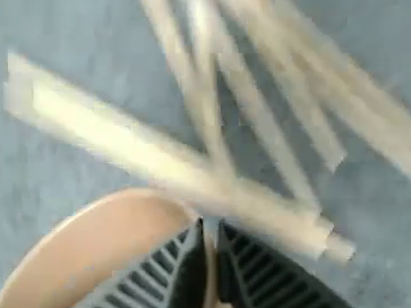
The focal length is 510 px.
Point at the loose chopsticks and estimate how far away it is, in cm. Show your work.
Location: (154, 156)
Opposite edges: (7, 80), (347, 260)
Size in pixels = sqrt((347 - 7)**2 + (260 - 80)**2) = 385 px
Real size ~ 21.1 cm
Depth = focal length * real size / size in pixels = 510 * 21.1 / 385 = 28.0 cm
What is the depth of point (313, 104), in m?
0.280
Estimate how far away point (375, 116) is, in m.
0.279
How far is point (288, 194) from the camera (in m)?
0.281
